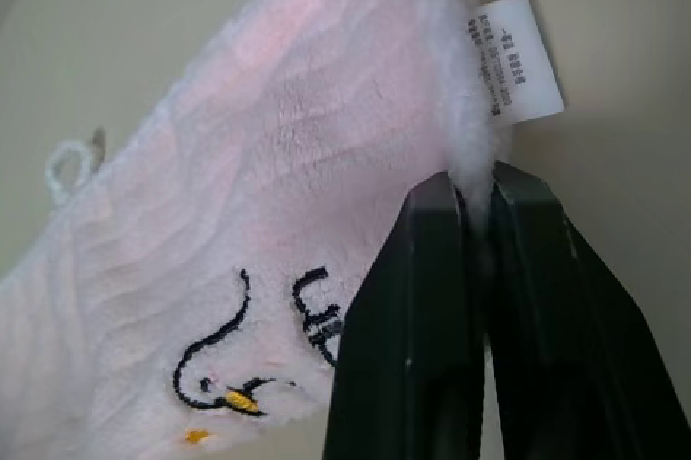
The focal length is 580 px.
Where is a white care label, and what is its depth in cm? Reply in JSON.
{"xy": [515, 76], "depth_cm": 10.8}
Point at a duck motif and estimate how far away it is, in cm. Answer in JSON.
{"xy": [267, 344], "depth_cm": 12.1}
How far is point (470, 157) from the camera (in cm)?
8.7
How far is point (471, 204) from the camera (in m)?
0.084
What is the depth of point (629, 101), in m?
0.099
